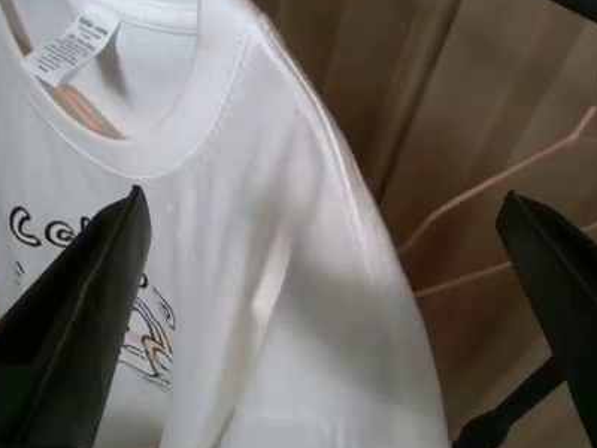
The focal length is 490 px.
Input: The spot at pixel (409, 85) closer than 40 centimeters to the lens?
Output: no
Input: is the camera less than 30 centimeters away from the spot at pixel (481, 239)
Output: no
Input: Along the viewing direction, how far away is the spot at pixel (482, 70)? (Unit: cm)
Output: 66.9
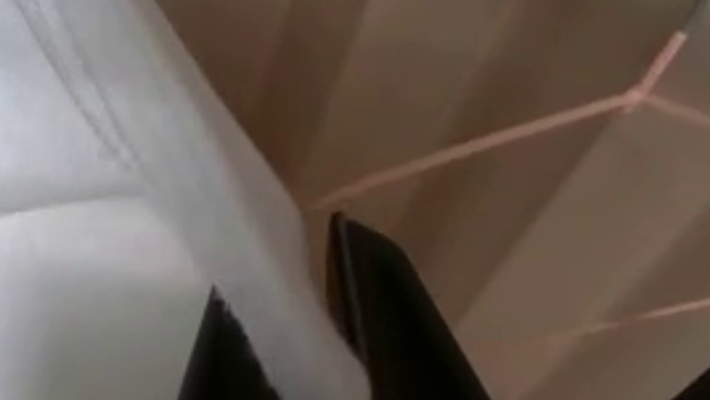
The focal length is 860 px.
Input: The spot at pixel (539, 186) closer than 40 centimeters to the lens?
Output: no
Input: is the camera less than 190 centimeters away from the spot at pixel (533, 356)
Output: yes
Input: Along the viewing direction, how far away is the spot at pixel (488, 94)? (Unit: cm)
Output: 66.6
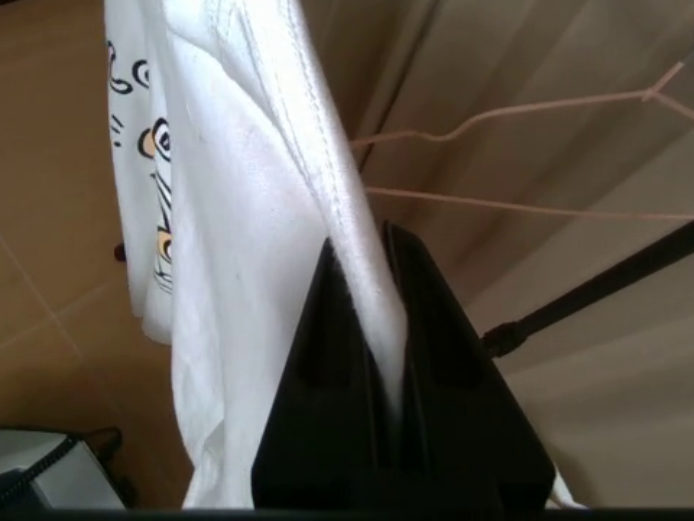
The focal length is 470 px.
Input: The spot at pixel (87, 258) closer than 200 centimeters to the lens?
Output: yes
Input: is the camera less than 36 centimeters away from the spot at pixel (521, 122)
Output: no
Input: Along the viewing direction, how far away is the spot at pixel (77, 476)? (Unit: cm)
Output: 82.4
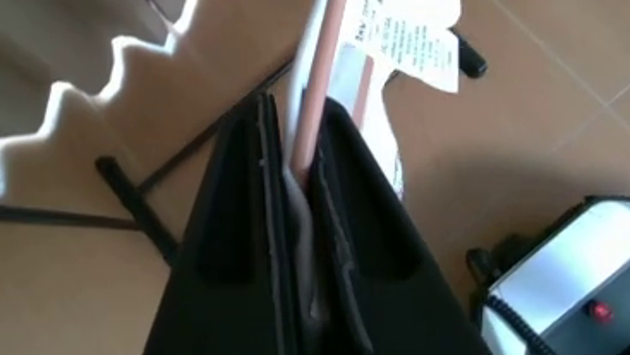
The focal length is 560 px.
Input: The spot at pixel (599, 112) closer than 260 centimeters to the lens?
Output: yes
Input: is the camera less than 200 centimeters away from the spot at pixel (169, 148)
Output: yes
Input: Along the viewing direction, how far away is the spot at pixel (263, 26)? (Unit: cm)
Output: 122.9
